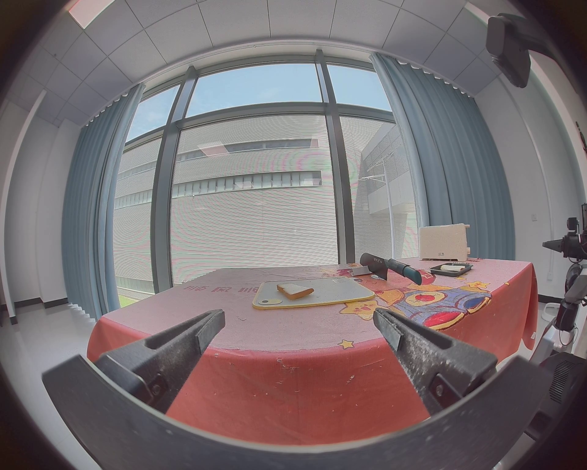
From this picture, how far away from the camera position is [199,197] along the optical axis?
1.16 meters

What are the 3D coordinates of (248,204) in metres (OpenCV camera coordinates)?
(-0.329, -0.228, 1.156)

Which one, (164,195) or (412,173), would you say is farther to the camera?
(164,195)

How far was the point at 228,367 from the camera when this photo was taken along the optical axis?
0.14 m

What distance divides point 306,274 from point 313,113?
1303mm

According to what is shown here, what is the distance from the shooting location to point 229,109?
1103 millimetres

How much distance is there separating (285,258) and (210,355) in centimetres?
100.5

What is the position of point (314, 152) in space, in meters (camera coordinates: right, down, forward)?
(0.164, -0.642, 1.154)

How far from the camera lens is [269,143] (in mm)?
1157

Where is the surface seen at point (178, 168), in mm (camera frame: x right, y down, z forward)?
(-1027, -601, 1178)

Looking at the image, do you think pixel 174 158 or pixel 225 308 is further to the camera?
pixel 174 158

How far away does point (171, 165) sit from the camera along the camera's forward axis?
1.17 m

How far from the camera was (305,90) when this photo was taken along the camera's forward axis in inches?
44.81

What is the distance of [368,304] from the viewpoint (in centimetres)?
27.2

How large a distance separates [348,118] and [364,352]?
1537 mm

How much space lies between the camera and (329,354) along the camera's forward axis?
0.498 ft

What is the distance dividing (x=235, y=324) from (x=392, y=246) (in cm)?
121.5

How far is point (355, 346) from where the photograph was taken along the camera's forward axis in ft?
0.51

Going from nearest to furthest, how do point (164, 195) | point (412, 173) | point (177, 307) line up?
point (177, 307) → point (412, 173) → point (164, 195)

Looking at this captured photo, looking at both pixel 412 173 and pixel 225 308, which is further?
pixel 412 173

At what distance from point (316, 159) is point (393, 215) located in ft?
2.40

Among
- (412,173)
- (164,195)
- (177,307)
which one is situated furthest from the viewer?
(164,195)

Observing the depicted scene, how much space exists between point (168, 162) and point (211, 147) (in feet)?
1.41
